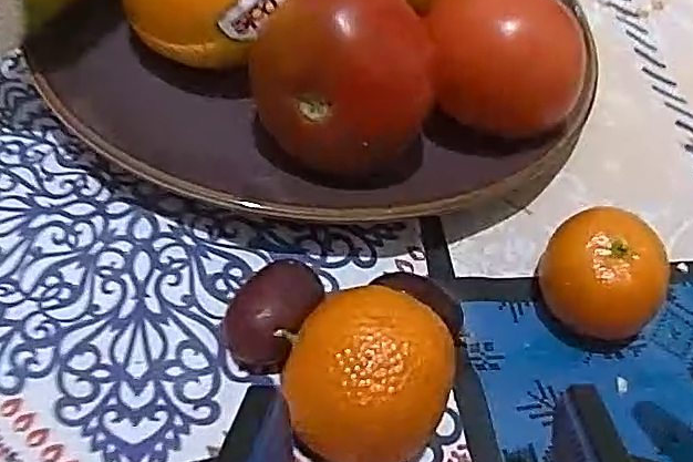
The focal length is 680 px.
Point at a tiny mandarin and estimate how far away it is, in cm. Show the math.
Pixel: (604, 267)
Edge pixels: (564, 325), (644, 222)
Size in the image = √((644 - 564)² + (325 - 222)²) = 130 px
Real size ≈ 3.4 cm
Depth = focal length · real size / size in the image = 680 · 3.4 / 130 = 17.8 cm
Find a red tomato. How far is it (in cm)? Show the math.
Pixel: (341, 62)
Edge pixels: (272, 138), (418, 16)
Size in the image = √((418 - 272)² + (138 - 16)²) = 190 px
Real size ≈ 4.7 cm
Depth = focal length · real size / size in the image = 680 · 4.7 / 190 = 16.8 cm
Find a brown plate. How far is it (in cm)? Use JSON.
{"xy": [162, 122], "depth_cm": 17.5}
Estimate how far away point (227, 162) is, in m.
0.172
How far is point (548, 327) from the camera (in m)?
0.180
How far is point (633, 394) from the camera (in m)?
0.172
